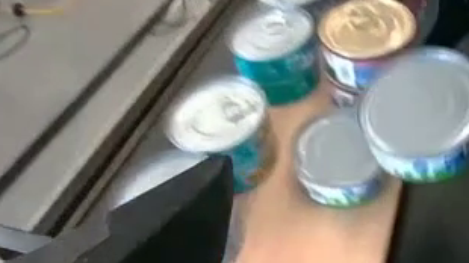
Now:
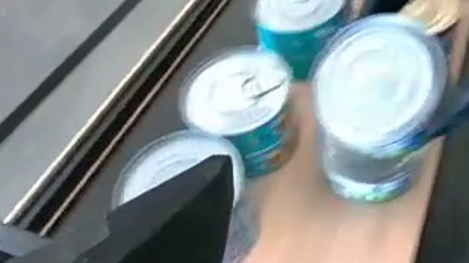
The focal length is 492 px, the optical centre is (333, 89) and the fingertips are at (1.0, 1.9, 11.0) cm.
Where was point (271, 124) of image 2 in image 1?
[250, 143]
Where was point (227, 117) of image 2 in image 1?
[211, 137]
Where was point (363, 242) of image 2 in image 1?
[339, 242]
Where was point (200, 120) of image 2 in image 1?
[187, 141]
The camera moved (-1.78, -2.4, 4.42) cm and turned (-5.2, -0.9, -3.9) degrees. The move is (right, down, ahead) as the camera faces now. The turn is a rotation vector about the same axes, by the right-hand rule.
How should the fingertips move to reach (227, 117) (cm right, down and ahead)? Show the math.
In image 1: (211, 137)
Lens distortion: small
With the camera's turn undone = (211, 137) rotated by (5.2, 0.9, 3.9) degrees = (218, 84)
Shift in y = 84 - 117 = -33 px
Pixels from centre = 84 - 89 = -5 px
Depth = (focal length × move down - pixels from centre × move ahead) / shift = (492 × (-2.4) - (-5) × 4.42) / (-33) = (-1180.8 - (-22.1)) / (-33) = -1158.7 / (-33) = 35.1 cm
Right of the camera = (x - centre x) × depth / focal length = (227 - 333) × 35.1 / 492 = -7.6 cm
Down from the camera = (y - centre y) × depth / focal length = (117 - 89) × 35.1 / 492 = 2.0 cm
Offset = (right, down, depth) - fingertips = (-7.6, 2.0, 35.1) - (1.0, 1.9, 11.0) = (-8.6, 0.1, 24.1) cm
Would closing now pinch that exact spot? no
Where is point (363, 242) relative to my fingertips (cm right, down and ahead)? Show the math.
In image 1: (339, 242)
Lens distortion: small
With the camera's turn undone = (339, 242) rotated by (5.2, 0.9, 3.9) degrees = (338, 195)
Shift in y = 195 - 242 = -47 px
Pixels from centre = 195 - 89 = 106 px
Depth = (focal length × move down - pixels from centre × move ahead) / shift = (492 × (-2.4) - 106 × 4.42) / (-47) = (-1180.8 - 468.52) / (-47) = -1649.32 / (-47) = 35.1 cm
Right of the camera = (x - centre x) × depth / focal length = (363 - 333) × 35.1 / 492 = 2.1 cm
Down from the camera = (y - centre y) × depth / focal length = (242 - 89) × 35.1 / 492 = 10.9 cm
Offset = (right, down, depth) - fingertips = (2.1, 10.9, 35.1) - (1.0, 1.9, 11.0) = (1.1, 9.0, 24.1) cm
Would closing now pinch that exact spot? no
